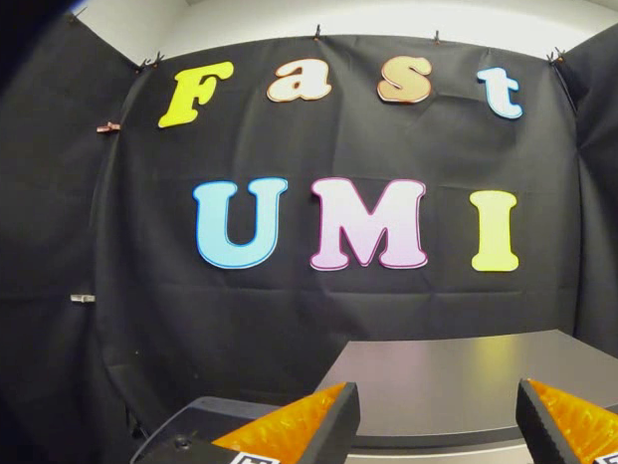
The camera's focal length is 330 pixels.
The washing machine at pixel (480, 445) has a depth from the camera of 21.1 cm.
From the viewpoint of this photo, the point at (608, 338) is 60.0 cm away.
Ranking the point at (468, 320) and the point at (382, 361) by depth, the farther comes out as the point at (468, 320).
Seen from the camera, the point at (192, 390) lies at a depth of 95.3 cm.
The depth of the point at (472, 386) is 29.7 cm.
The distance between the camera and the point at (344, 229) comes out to 97.2 cm.
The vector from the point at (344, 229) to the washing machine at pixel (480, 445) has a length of 79.8 cm.
